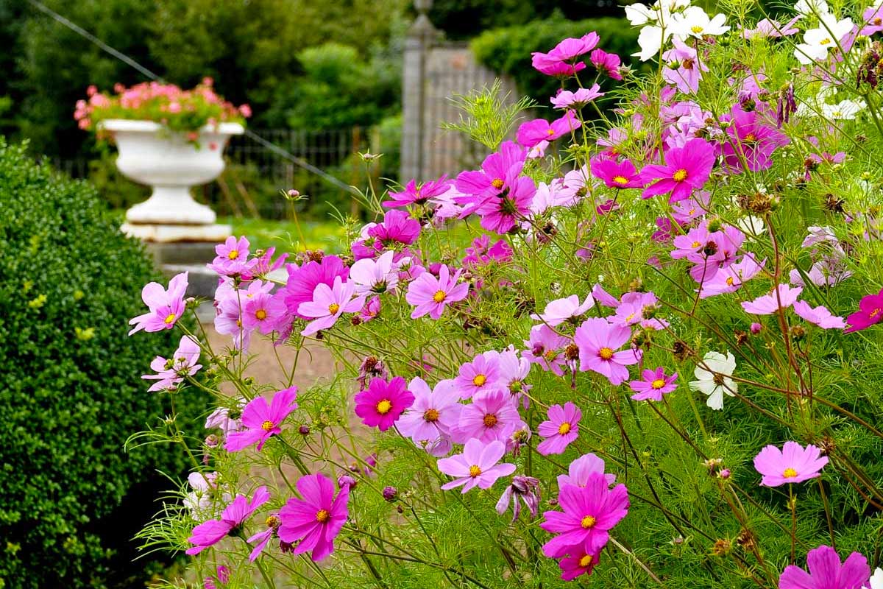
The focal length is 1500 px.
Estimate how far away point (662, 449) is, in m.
1.643
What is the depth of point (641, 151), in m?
1.828
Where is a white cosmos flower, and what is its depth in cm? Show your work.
Position in the image: (715, 378)
Endpoints: (711, 407), (719, 354)
Size in the image = √((719 − 711)² + (407 − 354)²) = 54 px
Real size ≈ 5.5 cm
Depth = focal length × real size / size in the image = 1500 × 5.5 / 54 = 152.8 cm
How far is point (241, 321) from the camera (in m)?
1.693
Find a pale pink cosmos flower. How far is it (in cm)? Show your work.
Position in the image: (476, 465)
Endpoints: (445, 473), (513, 464)
Size in the image = √((513 − 445)² + (473 − 464)²) = 69 px
Real size ≈ 6.6 cm
Depth = focal length × real size / size in the image = 1500 × 6.6 / 69 = 143.5 cm
